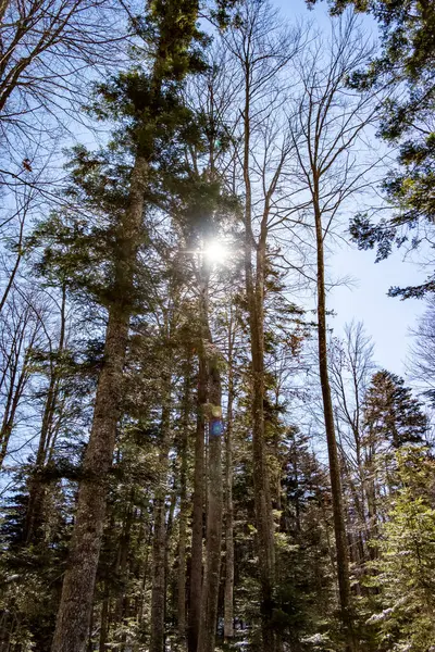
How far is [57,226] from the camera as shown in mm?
5312

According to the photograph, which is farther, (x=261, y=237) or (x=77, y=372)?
(x=261, y=237)

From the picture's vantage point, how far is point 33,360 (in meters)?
4.98

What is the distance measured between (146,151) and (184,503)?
1005cm

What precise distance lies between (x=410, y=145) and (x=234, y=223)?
11.1ft

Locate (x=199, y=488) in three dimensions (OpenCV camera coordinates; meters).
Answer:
(-0.50, 4.53, 10.31)

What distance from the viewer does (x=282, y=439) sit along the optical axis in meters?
15.8

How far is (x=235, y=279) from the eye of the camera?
29.0 ft

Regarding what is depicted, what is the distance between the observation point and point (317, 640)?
6.07 metres

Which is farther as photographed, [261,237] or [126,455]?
[261,237]

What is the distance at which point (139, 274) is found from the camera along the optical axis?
17.3ft

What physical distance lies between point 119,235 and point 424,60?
5.76 metres

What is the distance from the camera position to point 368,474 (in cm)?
1421

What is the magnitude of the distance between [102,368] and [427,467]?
731cm

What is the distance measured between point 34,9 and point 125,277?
111 inches

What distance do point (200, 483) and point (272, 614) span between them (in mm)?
5216

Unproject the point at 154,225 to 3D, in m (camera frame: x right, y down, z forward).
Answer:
(-1.17, -1.88, 6.93)

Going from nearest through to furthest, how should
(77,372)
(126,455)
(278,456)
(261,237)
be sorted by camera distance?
1. (77,372)
2. (126,455)
3. (261,237)
4. (278,456)

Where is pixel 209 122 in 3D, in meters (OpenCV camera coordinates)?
(-0.18, -4.57, 8.30)

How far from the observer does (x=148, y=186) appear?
6.53 m

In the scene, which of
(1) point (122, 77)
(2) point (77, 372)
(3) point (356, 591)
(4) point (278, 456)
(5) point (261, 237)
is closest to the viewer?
(2) point (77, 372)

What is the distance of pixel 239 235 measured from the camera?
8.27 m
